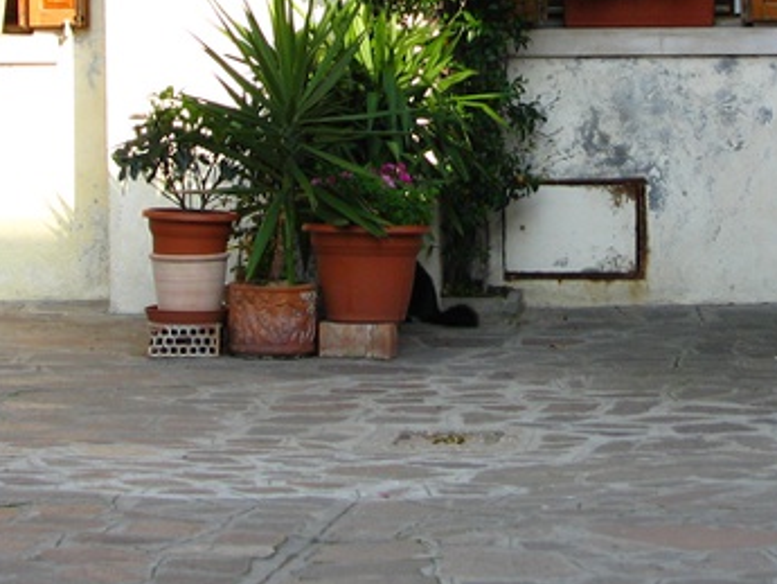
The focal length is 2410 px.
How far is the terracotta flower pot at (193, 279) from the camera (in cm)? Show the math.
Opposite edges: (153, 280), (227, 280)
True size: about 29.4 cm
Size in the image = 227 - 153 = 74 px
Distance from the camera = focal length * true size / size in the image = 2410 * 29.4 / 74 = 957.5 cm
